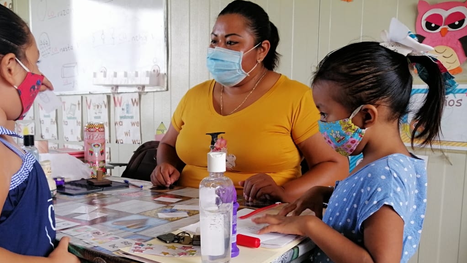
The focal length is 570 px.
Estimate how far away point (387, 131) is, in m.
1.104
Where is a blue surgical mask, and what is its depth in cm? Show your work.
Location: (227, 65)
Opposite edges: (206, 58), (252, 71)
Size in the image = √((252 − 206)² + (71 − 58)²) = 48 px
Actual size ≈ 14.4 cm
Distance = focal length × actual size / size in the image = 570 × 14.4 / 48 = 171.0 cm
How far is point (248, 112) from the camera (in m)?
1.663
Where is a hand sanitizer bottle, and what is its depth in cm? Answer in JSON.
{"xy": [216, 214], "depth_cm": 91.9}
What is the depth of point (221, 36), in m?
1.758
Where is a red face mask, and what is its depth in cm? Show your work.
Location: (28, 89)
Opposite edges: (22, 119), (31, 72)
Size in the image = √((31 − 22)² + (119 − 72)²) = 48 px
Actual size ≈ 8.5 cm
Distance = focal length × actual size / size in the image = 570 × 8.5 / 48 = 100.9 cm
